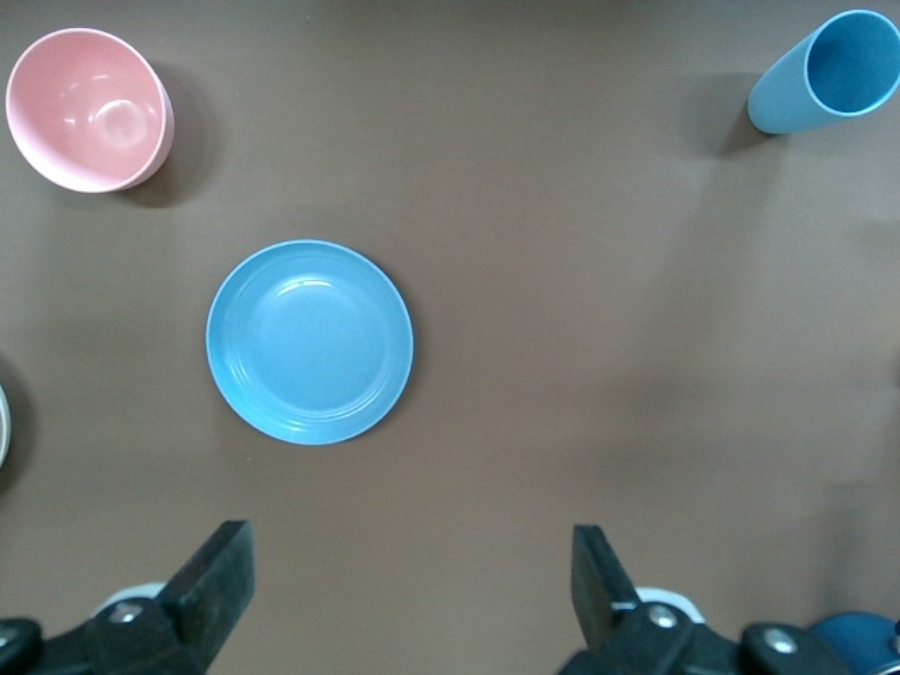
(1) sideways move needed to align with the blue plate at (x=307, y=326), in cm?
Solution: 12.9 centimeters left
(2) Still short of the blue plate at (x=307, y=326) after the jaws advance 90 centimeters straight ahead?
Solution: no
